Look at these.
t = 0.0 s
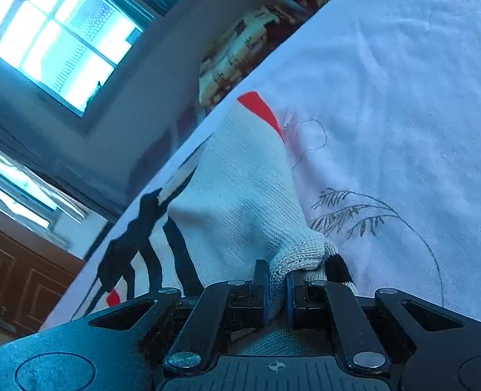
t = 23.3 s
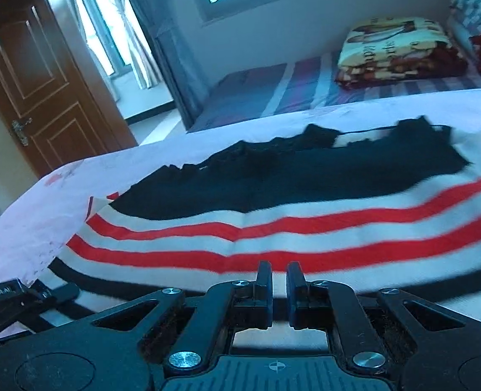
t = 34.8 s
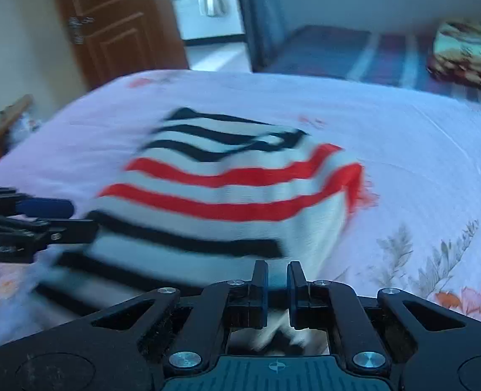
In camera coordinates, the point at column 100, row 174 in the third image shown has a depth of 343 mm.
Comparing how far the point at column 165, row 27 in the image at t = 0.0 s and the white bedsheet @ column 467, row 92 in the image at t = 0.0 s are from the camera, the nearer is the white bedsheet @ column 467, row 92 in the image at t = 0.0 s.
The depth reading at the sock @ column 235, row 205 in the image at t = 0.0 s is 197 mm.
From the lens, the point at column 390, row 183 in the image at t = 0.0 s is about 141 mm away.
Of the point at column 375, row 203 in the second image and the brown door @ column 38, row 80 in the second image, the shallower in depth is the point at column 375, row 203 in the second image.
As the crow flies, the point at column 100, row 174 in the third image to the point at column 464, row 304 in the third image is 378 mm.
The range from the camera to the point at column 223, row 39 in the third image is 3184 mm.
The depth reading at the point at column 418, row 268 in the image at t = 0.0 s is 111 mm.
